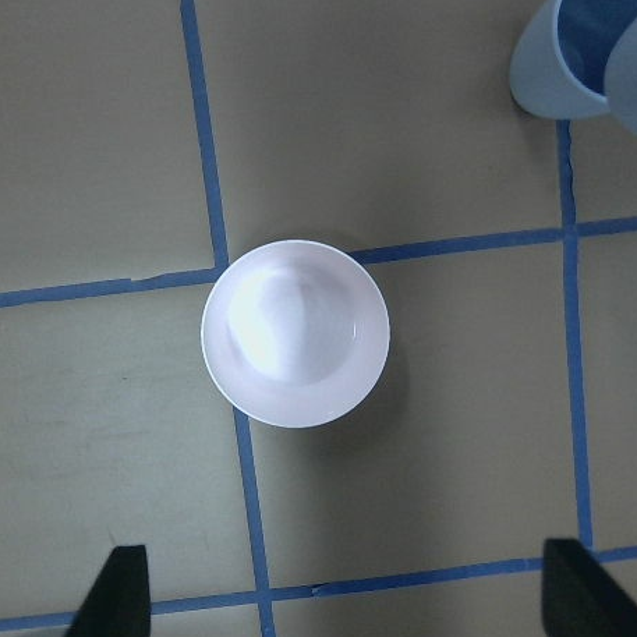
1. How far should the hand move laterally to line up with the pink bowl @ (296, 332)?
left: 1.1 centimetres
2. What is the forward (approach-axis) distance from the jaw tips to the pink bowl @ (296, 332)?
29.4 centimetres
